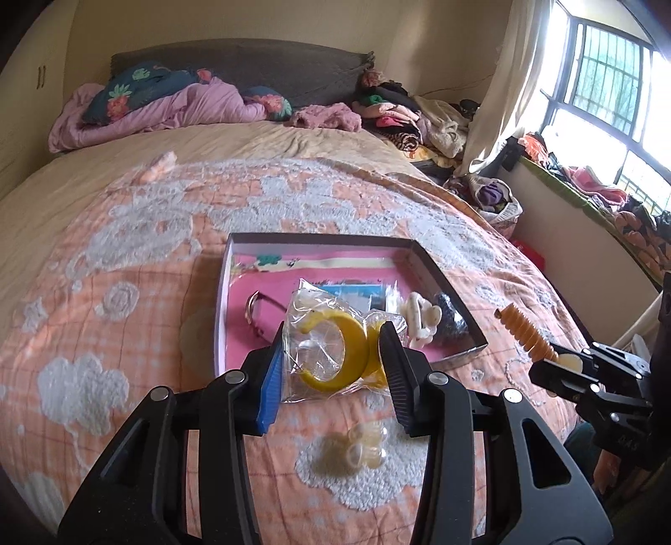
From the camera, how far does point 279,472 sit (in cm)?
16.3

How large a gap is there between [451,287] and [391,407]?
195mm

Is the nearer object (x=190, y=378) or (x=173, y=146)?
(x=190, y=378)

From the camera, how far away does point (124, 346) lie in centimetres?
20.6

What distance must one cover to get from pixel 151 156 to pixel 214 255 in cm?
68.3

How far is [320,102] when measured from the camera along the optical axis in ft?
5.522

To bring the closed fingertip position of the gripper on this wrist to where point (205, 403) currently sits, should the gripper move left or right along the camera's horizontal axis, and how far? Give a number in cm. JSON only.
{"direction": "left", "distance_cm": 3.9}

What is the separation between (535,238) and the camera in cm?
139.5

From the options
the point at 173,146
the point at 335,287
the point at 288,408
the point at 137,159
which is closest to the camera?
the point at 288,408

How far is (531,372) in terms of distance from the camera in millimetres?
117

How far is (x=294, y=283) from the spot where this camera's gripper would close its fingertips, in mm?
216

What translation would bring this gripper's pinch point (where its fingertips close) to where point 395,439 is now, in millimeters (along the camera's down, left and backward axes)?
(134, -60, -78)

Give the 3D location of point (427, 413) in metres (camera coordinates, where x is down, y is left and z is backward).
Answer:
(0.044, -0.028, -0.065)

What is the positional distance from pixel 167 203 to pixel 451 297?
1.768 ft

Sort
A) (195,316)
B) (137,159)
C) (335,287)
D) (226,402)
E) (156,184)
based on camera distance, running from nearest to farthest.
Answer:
(226,402)
(195,316)
(335,287)
(156,184)
(137,159)

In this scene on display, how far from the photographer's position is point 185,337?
0.788 ft

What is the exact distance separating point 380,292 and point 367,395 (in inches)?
6.08

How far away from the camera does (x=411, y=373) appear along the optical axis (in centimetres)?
8.1

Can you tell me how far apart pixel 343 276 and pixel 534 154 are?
6.546 ft

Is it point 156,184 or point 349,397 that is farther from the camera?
point 156,184

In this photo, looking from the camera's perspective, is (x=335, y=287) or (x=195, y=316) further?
(x=335, y=287)

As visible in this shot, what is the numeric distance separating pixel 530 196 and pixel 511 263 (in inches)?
56.21

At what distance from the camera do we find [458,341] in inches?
11.57

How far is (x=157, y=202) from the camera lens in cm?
43.1

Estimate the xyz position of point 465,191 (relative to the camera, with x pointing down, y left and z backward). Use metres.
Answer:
(-0.489, -0.845, -1.476)

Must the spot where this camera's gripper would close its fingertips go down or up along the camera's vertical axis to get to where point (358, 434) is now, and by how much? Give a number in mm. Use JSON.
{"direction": "down", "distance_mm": 109}

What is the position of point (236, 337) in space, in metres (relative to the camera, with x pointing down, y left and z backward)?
(0.076, 0.106, -0.258)
